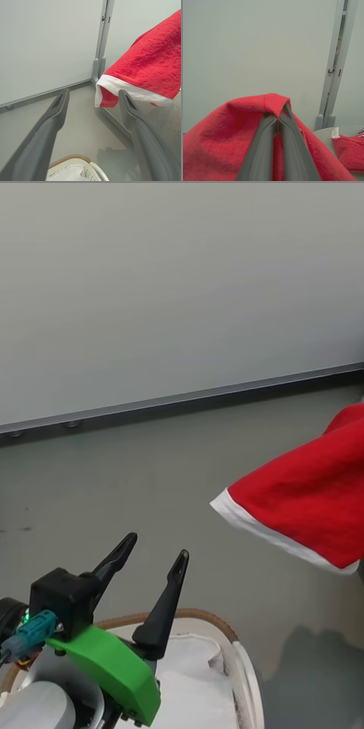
[INFO] point (21, 24) depth (m): 0.48
[INFO] point (74, 173) depth (m): 0.41
[INFO] point (179, 51) depth (m): 0.19
[INFO] point (44, 86) depth (m): 0.72
